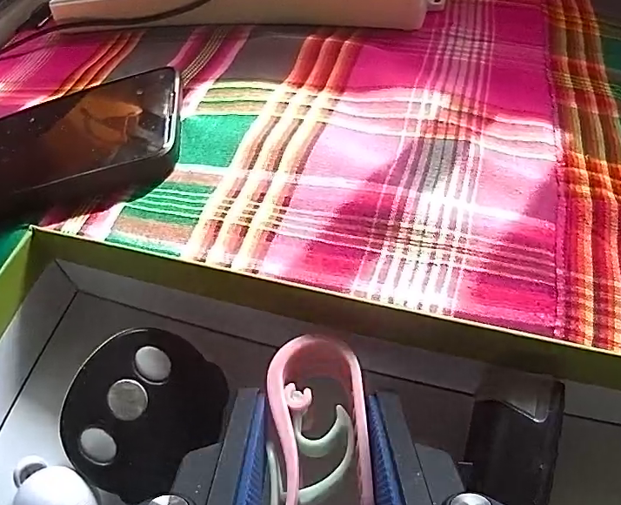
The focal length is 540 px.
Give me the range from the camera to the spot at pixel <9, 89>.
29.5 cm.
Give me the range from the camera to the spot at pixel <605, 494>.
11.4 cm.
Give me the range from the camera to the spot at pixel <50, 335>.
16.7 cm.
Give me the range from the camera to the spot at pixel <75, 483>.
11.6 cm.
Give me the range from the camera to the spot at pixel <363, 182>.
19.3 cm.
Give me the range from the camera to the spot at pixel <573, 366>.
11.0 cm.
